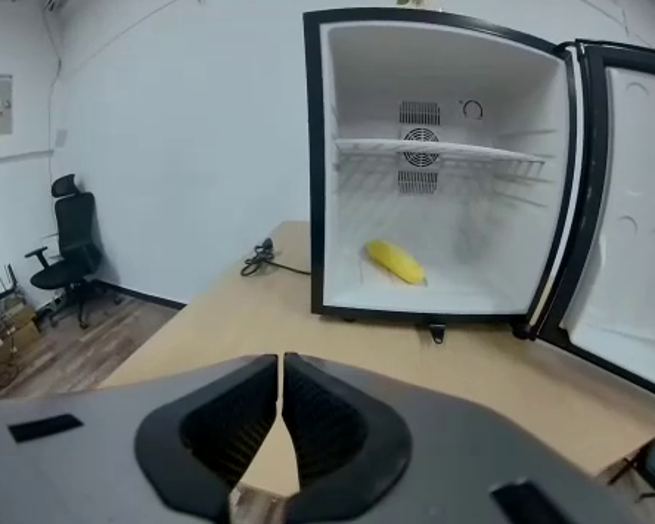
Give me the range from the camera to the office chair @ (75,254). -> That's 1.087 meters.
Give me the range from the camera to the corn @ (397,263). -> That's 0.443 meters.
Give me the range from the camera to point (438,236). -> That's 0.527 meters.
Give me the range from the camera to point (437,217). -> That's 0.510 meters.
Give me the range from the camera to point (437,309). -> That's 0.370 meters.
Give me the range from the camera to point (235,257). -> That's 1.221 meters.
